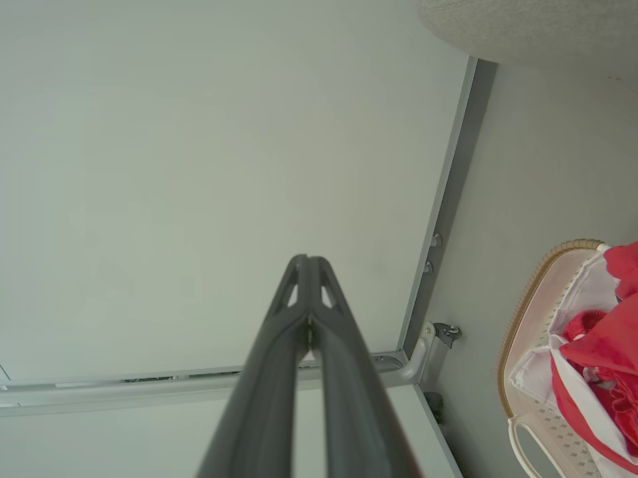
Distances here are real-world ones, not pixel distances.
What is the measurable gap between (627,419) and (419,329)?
2.357 feet

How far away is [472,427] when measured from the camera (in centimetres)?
77.6

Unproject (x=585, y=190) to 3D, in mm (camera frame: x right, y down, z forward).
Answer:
(407, -74, 517)

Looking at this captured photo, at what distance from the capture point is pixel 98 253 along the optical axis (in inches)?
28.25

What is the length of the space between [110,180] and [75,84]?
17.7 cm

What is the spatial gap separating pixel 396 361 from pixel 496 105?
765 millimetres

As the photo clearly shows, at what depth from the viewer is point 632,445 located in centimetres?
32.6

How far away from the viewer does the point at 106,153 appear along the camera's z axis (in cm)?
62.3

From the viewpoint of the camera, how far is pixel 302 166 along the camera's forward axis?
2.355 ft

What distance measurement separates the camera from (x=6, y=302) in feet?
2.39

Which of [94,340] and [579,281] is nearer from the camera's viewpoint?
[579,281]

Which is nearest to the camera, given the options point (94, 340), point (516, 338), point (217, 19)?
point (516, 338)

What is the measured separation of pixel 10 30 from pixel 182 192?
37.6cm

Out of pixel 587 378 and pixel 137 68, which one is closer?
pixel 587 378

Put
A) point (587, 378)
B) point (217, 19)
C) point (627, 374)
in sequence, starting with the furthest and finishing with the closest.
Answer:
point (217, 19) → point (587, 378) → point (627, 374)

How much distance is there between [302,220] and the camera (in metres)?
0.78

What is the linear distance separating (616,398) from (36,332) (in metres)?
1.18

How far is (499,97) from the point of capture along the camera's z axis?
70.2cm

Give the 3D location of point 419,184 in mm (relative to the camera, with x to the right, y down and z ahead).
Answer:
(230, -125, 773)

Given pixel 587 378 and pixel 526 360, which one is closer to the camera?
pixel 587 378

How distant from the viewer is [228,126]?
655mm

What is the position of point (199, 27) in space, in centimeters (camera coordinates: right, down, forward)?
(-20.6, -36.6, 57.1)

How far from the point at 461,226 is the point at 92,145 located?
0.84m
